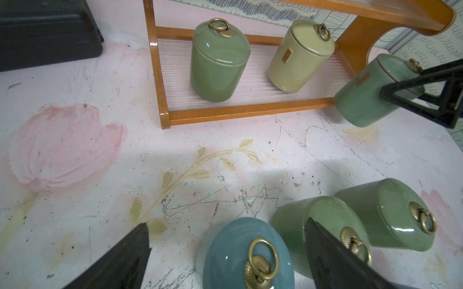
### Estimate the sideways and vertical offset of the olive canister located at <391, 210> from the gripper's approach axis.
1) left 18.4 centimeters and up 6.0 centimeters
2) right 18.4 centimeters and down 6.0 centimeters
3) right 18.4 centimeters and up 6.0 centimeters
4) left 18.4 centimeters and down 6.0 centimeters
2

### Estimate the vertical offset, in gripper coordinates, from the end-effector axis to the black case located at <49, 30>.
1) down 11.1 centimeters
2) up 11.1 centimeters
2

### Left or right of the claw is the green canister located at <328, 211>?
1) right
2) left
1

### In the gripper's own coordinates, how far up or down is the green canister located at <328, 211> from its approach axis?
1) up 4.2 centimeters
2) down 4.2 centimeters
2

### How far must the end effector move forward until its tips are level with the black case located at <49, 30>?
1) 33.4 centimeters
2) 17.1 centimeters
2

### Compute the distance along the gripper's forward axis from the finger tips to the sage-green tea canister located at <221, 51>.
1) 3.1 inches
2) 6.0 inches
2

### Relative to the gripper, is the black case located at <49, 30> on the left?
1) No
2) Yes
2

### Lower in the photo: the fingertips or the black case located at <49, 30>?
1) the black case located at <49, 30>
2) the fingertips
2

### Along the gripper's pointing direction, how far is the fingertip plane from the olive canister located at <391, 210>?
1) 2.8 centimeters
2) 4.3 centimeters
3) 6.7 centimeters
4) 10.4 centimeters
3

